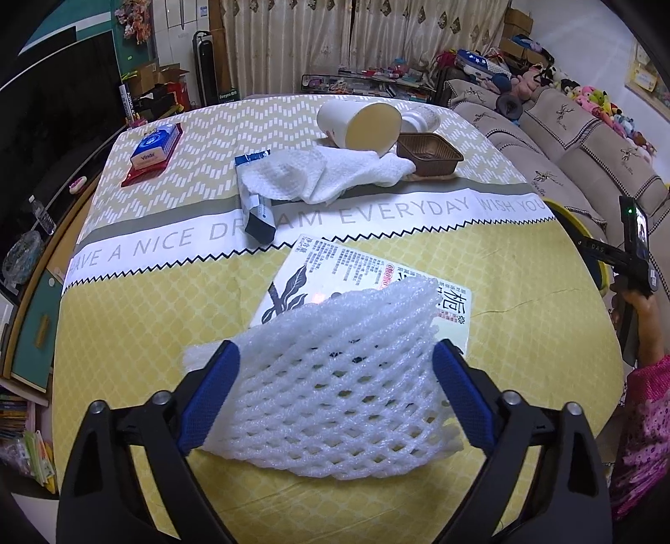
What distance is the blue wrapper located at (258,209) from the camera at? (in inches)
6.7

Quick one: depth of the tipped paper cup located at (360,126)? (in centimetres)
22.3

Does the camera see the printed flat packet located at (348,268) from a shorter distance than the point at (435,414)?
Nope

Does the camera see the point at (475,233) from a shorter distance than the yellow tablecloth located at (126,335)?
Nope

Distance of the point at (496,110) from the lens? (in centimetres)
142.3

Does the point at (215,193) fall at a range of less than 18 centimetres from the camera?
Nope

